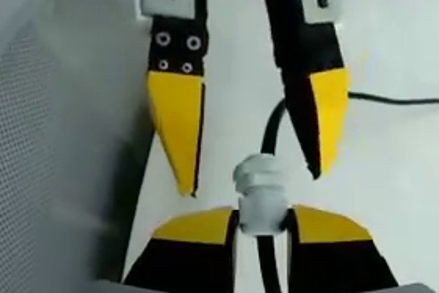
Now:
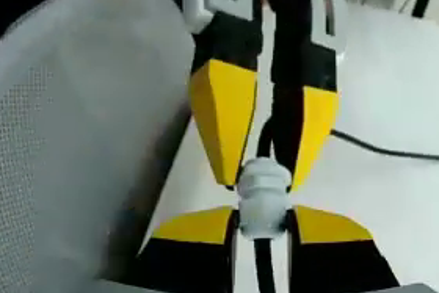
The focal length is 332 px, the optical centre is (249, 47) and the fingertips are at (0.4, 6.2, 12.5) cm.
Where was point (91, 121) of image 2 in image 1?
[76, 88]
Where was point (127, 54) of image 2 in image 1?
[103, 13]
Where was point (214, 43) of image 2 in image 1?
[154, 49]
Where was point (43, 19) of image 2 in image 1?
out of view
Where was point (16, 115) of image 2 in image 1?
[1, 92]
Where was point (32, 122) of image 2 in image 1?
[17, 97]
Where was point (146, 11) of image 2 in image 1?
out of view
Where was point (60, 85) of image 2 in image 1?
[41, 53]
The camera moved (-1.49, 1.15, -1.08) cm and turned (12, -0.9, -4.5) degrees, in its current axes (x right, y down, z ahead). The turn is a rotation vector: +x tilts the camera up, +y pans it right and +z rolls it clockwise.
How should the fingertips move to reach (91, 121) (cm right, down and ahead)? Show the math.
Match in image 1: (76, 88)
Lens distortion: too large to triangulate
Depth ≈ 26.4 cm
Right of the camera ≈ -13.9 cm
Down from the camera ≈ 6.5 cm
Offset = (right, down, depth) − fingertips = (-13.9, 6.5, 26.4) − (0.4, 6.2, 12.5) = (-14.3, 0.3, 13.9) cm
Between the fingers? no
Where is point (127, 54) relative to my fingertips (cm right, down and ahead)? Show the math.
Match in image 1: (103, 13)
Lens distortion: too large to triangulate
Depth ≈ 31.1 cm
Right of the camera ≈ -11.9 cm
Down from the camera ≈ 0.7 cm
Offset = (right, down, depth) − fingertips = (-11.9, 0.7, 31.1) − (0.4, 6.2, 12.5) = (-12.3, -5.5, 18.6) cm
Between the fingers? no
